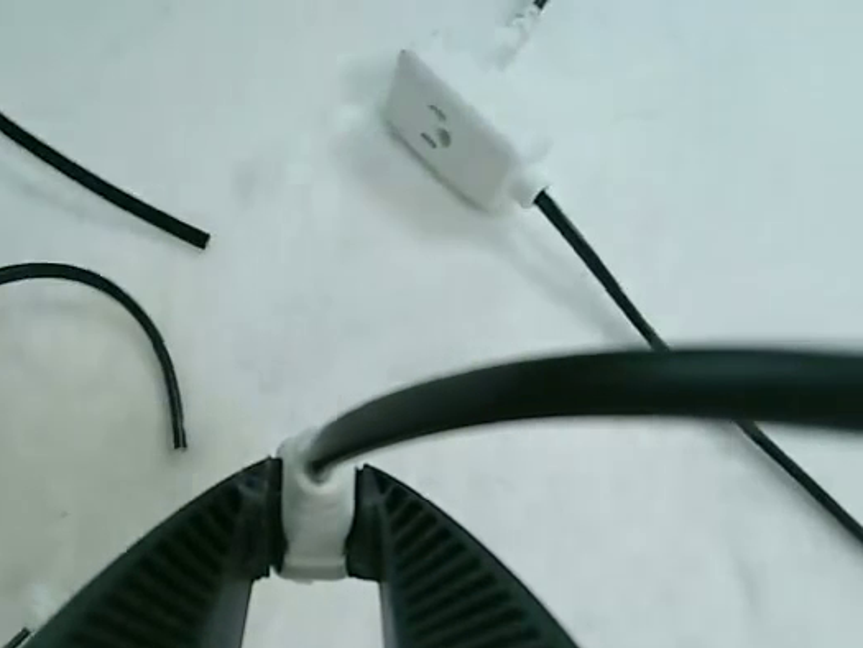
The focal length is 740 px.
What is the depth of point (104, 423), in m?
0.198
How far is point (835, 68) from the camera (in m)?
0.253
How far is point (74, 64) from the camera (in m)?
0.240
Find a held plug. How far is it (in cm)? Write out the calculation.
Pixel: (313, 545)
Edge pixels: (282, 504), (354, 503)
Apparent size = √((354 − 282)² + (504 − 503)²) = 72 px
Physical size ≈ 1.2 cm
Distance from the camera = focal length × physical size / apparent size = 740 × 1.2 / 72 = 12.3 cm
